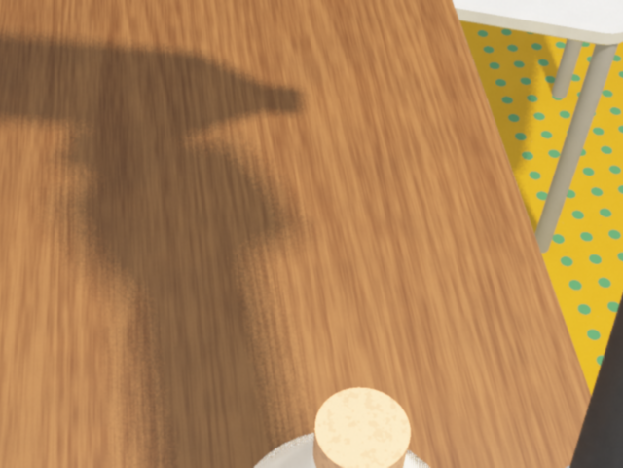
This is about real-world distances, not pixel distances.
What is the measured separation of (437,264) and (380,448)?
17.93 inches

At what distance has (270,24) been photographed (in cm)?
94.5

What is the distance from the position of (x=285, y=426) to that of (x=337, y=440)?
0.36 m

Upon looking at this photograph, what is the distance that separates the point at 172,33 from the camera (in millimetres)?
932

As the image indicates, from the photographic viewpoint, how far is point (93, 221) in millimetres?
788

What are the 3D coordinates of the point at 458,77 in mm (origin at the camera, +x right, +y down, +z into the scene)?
(126, -134, 909)

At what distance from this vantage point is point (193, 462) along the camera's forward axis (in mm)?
664

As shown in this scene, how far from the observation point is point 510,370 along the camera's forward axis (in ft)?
2.36

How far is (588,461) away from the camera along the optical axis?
448 mm

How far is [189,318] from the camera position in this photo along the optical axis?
28.93 inches

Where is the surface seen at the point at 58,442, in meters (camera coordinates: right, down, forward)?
(-0.162, 0.133, 0.668)

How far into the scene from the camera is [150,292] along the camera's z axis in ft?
2.45

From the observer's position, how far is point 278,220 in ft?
2.61

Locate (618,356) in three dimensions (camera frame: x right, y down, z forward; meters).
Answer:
(0.116, 0.046, 0.402)

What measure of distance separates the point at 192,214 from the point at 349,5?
0.945ft
